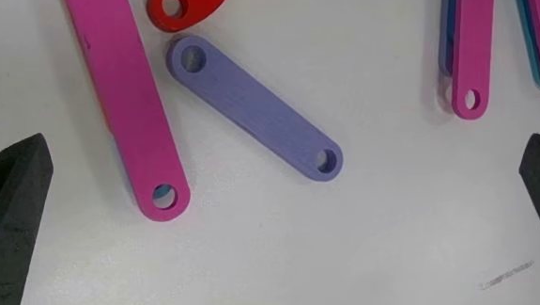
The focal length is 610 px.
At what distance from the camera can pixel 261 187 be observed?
0.825 ft

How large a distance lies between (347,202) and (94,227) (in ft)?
0.366

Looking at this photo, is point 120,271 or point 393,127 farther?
point 393,127

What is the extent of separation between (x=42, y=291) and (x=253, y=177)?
9.2 centimetres

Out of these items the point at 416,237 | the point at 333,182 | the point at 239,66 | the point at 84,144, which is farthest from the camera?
the point at 416,237

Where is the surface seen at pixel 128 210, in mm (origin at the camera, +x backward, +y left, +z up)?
(-227, 54, -22)

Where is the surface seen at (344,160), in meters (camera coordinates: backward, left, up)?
(-0.261, -0.031, -0.004)

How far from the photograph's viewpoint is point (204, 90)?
0.230 m

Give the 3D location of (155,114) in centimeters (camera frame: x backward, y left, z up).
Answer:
(-21.7, 4.1, 1.3)

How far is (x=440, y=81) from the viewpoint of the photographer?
0.290 m

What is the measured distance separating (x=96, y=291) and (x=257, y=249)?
6.8 centimetres

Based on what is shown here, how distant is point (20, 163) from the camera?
0.106m

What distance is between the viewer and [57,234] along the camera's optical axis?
21.5 centimetres

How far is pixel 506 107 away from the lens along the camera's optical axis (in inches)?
12.20

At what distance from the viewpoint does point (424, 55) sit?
28.4cm

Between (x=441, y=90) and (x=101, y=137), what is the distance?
6.31 inches

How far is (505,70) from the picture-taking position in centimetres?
30.8

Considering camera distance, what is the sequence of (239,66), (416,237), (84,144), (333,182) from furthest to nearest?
(416,237)
(333,182)
(239,66)
(84,144)

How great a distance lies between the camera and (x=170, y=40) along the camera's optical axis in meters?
0.230

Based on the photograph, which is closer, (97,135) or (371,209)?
(97,135)

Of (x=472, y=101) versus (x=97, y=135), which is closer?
(x=97, y=135)

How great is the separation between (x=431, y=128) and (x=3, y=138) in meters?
0.188

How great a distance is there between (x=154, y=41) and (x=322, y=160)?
3.43 inches
